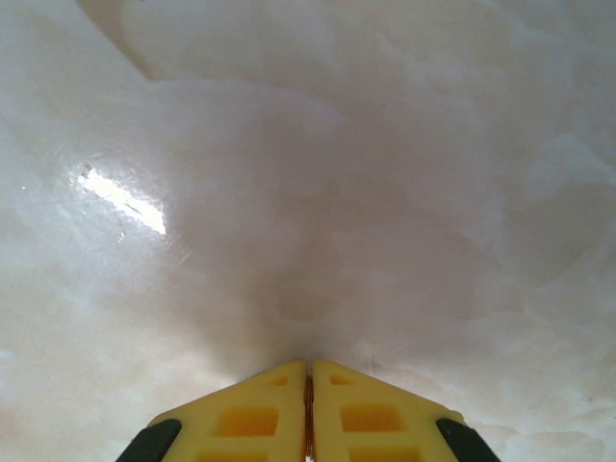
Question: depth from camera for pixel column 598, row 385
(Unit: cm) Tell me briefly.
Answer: In camera coordinates, pixel column 598, row 385 has a depth of 10.7 centimeters.

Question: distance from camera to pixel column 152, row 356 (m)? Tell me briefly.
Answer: Looking through the camera, pixel column 152, row 356 is about 0.090 meters away.

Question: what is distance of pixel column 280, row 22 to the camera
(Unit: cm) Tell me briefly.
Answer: Pixel column 280, row 22 has a depth from the camera of 6.1 centimeters.

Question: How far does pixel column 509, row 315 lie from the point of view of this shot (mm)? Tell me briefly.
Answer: Measured from the camera, pixel column 509, row 315 is 93 millimeters away.

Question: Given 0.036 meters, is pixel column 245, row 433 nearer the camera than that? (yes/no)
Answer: No.

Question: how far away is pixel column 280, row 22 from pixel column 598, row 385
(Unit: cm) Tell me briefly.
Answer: Pixel column 598, row 385 and pixel column 280, row 22 sit about 12.6 centimeters from each other.

